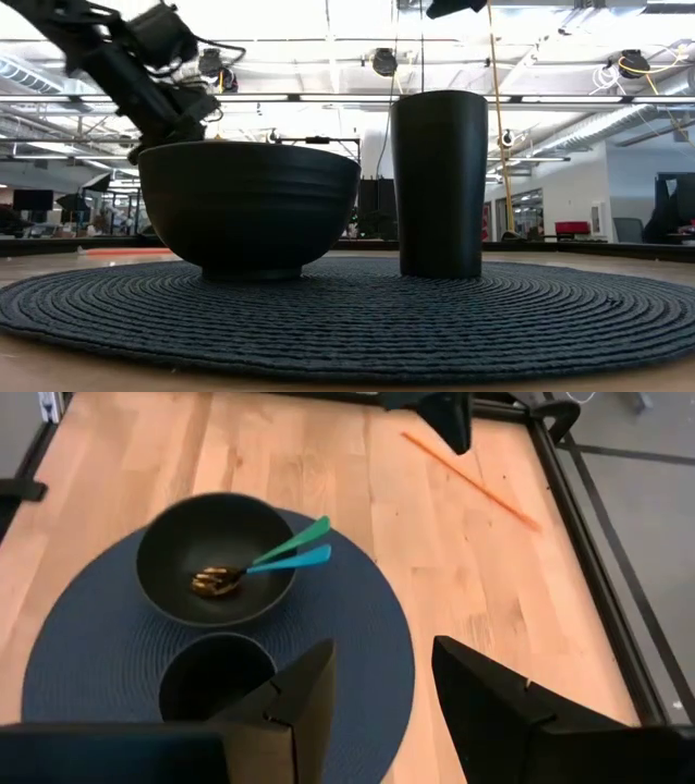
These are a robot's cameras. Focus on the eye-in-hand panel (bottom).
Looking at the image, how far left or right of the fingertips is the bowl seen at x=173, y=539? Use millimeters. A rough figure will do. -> left 190 millimeters
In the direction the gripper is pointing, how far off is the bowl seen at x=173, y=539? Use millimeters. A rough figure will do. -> 260 millimeters
